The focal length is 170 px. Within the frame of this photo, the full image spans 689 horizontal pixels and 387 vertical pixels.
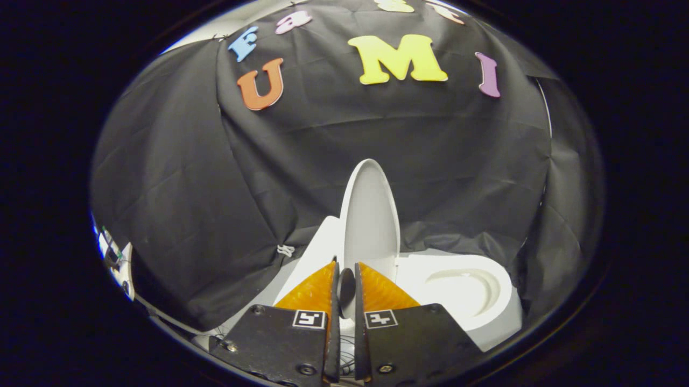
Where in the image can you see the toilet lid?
[370, 214]

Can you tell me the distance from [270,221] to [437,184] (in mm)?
1208

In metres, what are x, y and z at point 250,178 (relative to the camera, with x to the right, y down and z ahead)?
(-0.682, -0.134, 1.046)

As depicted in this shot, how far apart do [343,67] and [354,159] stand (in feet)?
1.822

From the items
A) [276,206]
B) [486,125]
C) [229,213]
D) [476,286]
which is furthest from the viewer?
[276,206]

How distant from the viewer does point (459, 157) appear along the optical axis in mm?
722

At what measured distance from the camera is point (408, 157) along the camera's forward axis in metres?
0.798

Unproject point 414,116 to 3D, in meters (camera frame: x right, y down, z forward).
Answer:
(0.291, -0.410, 0.664)

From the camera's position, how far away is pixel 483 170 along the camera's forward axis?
71.5 cm

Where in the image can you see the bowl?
[484, 317]

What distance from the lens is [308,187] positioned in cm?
105.4

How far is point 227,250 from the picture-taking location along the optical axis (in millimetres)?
913

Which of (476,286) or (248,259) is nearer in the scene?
(476,286)

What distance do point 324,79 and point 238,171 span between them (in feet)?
2.768

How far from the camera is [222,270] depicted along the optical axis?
2.728 feet

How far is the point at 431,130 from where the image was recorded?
683mm

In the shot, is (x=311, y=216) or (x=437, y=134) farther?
(x=311, y=216)

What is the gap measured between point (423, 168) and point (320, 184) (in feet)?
1.944

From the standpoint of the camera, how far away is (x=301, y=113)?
0.769m
